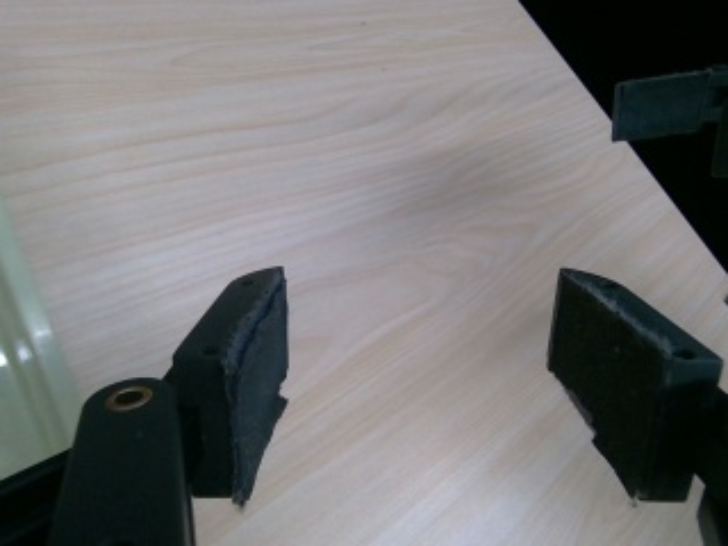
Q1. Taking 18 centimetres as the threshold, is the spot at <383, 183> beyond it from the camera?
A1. Yes

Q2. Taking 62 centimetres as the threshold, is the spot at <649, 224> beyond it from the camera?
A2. No

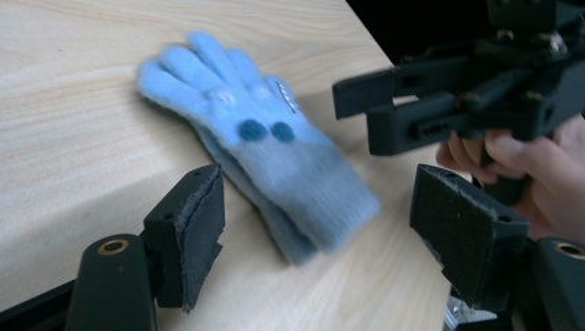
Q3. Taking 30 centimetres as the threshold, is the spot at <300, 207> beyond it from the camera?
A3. No

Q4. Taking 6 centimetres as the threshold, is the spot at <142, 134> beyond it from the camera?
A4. Yes

